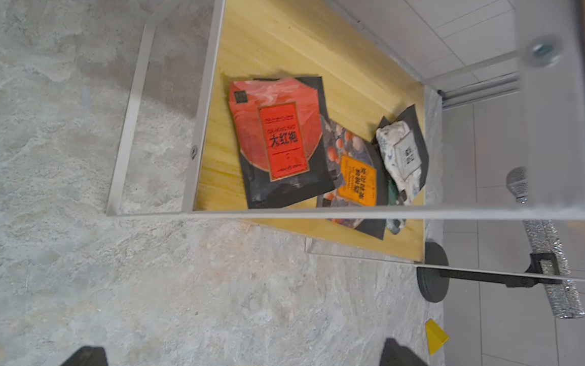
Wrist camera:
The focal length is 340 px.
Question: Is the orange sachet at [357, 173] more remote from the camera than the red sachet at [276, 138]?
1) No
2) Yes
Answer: 2) Yes

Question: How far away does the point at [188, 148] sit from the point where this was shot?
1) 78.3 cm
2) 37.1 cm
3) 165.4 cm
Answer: 2) 37.1 cm

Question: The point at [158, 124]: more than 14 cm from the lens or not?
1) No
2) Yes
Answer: 2) Yes

